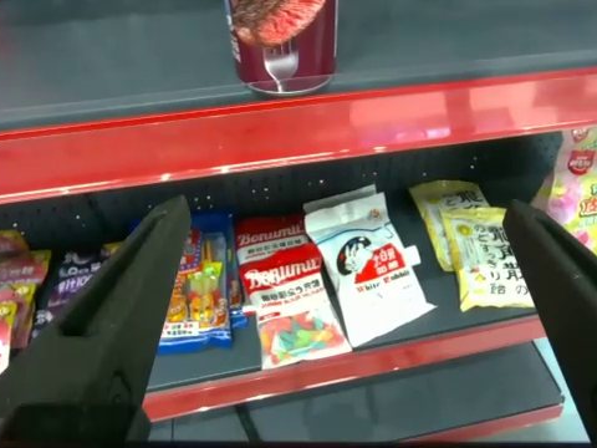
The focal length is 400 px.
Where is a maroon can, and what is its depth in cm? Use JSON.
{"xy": [282, 29], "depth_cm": 21.1}
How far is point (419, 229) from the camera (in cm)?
71.1
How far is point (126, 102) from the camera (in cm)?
23.2
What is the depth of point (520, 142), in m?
0.765
